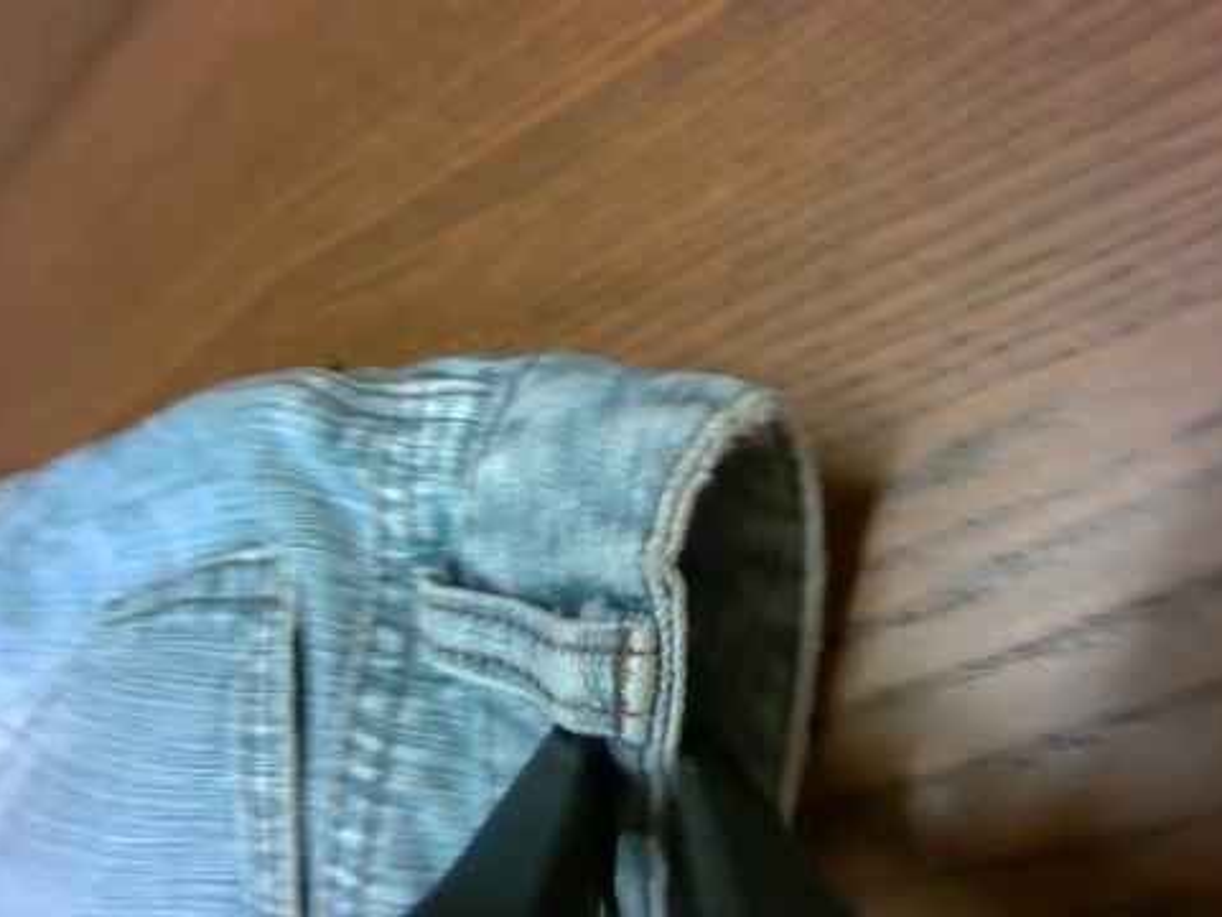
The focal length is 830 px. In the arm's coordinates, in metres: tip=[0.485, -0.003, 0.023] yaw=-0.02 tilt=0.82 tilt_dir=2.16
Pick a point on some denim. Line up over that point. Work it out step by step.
Denim: at (390, 620)
Where the gripper would land: (632, 758)
Error right in the picture ≈ -0.057 m
Error up in the picture ≈ 0.016 m
Picture right, in the arm's axes = (cos(yaw), sin(yaw)) = (cos(-0.02), sin(-0.02)) = (1.000, -0.020)
Picture up, in the arm's axes = (-sin(yaw), cos(yaw)) = (0.020, 1.000)
Move = error right * picture right + error up * picture up = -0.057 * (1.000, -0.020) + 0.016 * (0.020, 1.000) = (-0.057, 0.017) m
Target = tip + move = (0.485, -0.003) + (-0.057, 0.017) = (0.428, 0.014) m
Distance to move = sqrt((-0.057)^2 + 0.017^2) = 0.059 m
Lined up before moving (within 0.02 m)? 0.059 >= 0.02, so no
